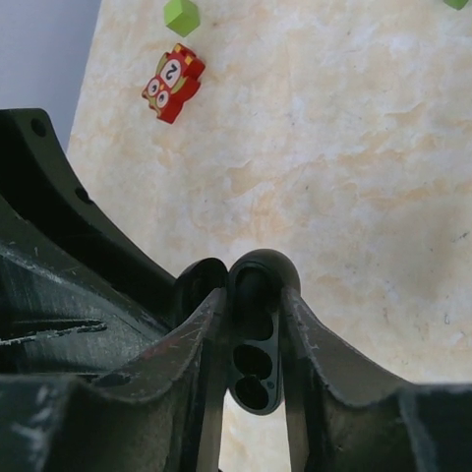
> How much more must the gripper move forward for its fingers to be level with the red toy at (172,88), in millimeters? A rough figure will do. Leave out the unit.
308
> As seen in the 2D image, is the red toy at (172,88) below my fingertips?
no
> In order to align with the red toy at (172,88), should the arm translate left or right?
left
